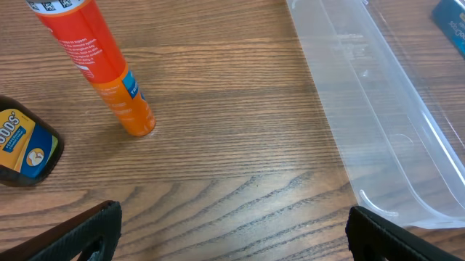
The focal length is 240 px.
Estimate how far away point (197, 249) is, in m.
0.17
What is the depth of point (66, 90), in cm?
23.7
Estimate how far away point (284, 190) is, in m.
0.19
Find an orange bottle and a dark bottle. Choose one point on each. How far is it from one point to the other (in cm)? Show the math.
Orange bottle: pixel (101, 61), depth ≈ 14.3 cm
Dark bottle: pixel (25, 145), depth ≈ 16.9 cm
Difference across the image ≈ 8.8 cm
Depth difference = 16.9 − 14.3 = 2.6 cm
Distance = √(difference across the image² + depth difference²) = √(8.8² + 2.6²) = 9.2 cm
